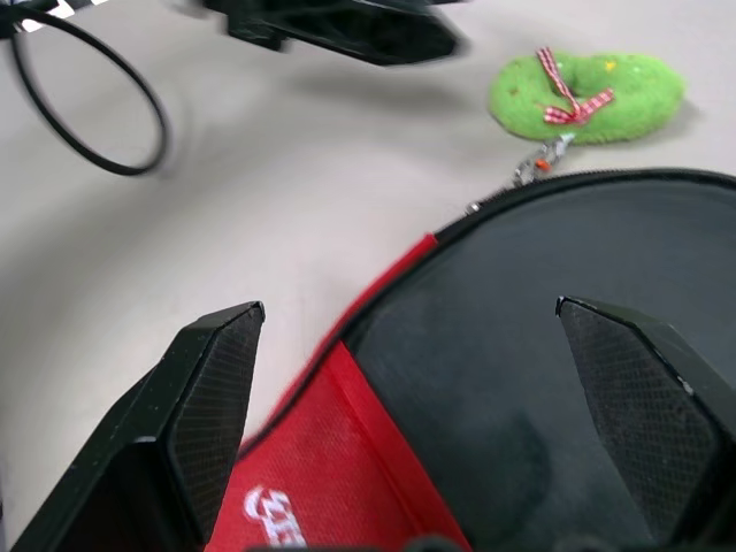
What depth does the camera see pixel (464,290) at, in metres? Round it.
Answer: Close to 0.17 metres.
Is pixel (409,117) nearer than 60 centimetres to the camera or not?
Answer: Yep.
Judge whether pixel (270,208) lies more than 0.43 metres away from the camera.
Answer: Nope.
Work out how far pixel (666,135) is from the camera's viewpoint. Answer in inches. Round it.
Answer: 8 inches from the camera.
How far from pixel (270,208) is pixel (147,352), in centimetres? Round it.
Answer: roughly 9 centimetres
